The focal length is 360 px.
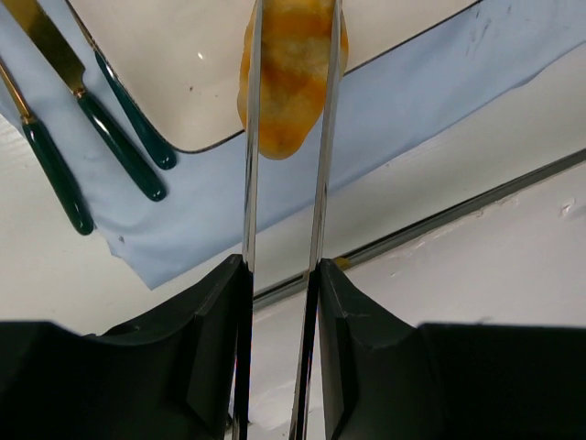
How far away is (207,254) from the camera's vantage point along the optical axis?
11.34 inches

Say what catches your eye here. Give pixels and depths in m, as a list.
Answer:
- bread [290, 82]: 0.176 m

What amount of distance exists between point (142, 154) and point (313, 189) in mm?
126

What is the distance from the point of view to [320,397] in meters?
0.372

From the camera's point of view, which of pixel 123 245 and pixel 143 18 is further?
pixel 123 245

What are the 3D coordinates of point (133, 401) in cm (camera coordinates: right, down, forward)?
(-2.4, 2.7, 5.5)

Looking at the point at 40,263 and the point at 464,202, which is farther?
the point at 464,202

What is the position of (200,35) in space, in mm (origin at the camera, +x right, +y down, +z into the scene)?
(-57, -115, 218)

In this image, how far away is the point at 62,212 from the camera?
0.255 m

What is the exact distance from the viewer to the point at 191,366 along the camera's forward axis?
0.237 ft

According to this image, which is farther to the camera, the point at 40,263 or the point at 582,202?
the point at 582,202

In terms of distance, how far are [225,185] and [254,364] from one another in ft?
0.582

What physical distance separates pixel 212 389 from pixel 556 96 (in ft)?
1.148

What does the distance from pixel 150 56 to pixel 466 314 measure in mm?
364

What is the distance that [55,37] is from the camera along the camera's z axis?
21.1 centimetres

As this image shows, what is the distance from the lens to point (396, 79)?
256 millimetres

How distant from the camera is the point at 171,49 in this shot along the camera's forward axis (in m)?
0.218

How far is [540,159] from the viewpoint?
0.320m
